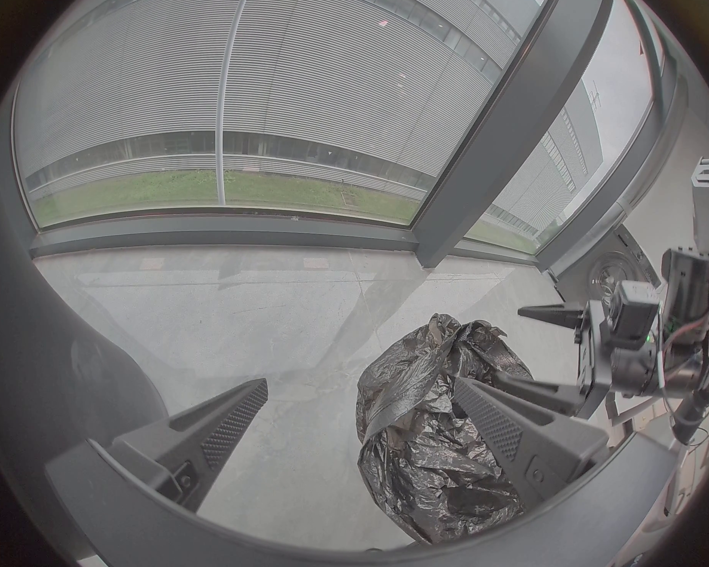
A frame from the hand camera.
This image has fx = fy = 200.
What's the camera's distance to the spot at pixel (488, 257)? 0.901 m.
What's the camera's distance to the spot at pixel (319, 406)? 0.311 m.
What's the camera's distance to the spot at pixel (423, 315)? 0.504 m.
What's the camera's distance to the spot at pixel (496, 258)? 0.940 m.
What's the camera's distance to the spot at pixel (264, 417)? 0.272 m.
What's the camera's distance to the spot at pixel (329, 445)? 0.276 m.
